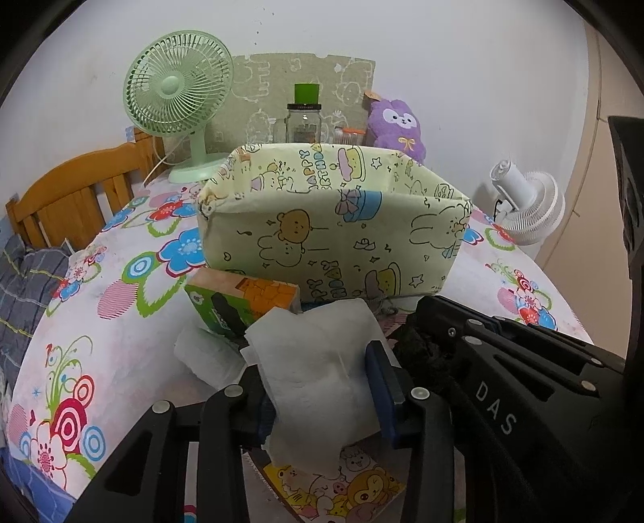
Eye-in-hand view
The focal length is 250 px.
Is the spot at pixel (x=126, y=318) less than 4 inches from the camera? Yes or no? no
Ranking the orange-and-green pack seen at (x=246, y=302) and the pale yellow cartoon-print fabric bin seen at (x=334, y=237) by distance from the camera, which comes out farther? the pale yellow cartoon-print fabric bin
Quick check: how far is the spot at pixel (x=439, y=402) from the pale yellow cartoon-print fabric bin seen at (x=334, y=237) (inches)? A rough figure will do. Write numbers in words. five inches
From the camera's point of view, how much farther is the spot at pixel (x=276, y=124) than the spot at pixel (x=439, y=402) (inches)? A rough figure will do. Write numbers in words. eighteen inches
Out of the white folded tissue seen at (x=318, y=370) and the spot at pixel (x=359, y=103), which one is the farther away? the spot at pixel (x=359, y=103)
